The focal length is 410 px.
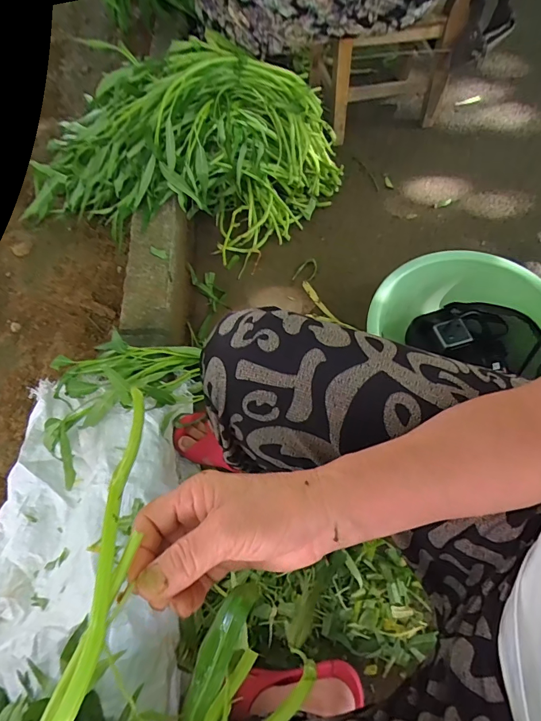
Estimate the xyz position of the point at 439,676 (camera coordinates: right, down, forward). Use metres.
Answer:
(0.124, 0.232, 0.304)

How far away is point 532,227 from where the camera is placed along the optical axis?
3.559ft

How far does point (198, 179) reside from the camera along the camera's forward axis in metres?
0.928

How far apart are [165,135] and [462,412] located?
837 mm

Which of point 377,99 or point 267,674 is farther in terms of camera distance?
point 377,99

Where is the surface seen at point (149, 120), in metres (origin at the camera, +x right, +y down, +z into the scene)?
(-0.247, -0.491, 0.847)

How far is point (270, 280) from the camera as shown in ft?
3.342

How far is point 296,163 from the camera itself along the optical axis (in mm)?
1054

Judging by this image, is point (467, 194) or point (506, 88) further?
point (506, 88)

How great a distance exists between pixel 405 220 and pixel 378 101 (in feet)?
1.887

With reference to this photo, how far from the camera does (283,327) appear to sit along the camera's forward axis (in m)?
0.336

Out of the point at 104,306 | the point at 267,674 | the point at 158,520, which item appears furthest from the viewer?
the point at 104,306

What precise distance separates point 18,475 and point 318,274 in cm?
76.8

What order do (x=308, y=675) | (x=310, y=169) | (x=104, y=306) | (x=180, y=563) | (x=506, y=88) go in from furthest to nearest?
(x=506, y=88) > (x=310, y=169) > (x=104, y=306) > (x=308, y=675) > (x=180, y=563)

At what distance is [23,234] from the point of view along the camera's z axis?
1.060 metres

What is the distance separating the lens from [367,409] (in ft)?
1.027

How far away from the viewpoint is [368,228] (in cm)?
113.8

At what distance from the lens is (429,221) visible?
114.1 centimetres

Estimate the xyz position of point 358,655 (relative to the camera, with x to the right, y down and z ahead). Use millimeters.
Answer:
(134, 452, 634)

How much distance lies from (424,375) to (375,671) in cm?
54.6

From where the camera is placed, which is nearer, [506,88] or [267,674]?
[267,674]

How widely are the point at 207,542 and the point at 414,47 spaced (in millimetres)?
1946

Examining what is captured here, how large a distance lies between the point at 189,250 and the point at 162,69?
1.256ft
